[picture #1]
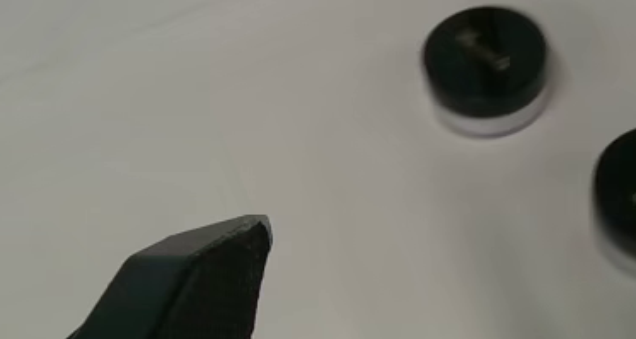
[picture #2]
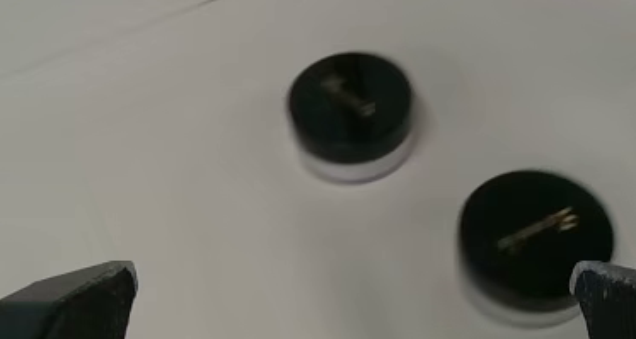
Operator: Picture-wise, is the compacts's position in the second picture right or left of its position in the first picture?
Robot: Left
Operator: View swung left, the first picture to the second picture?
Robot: No
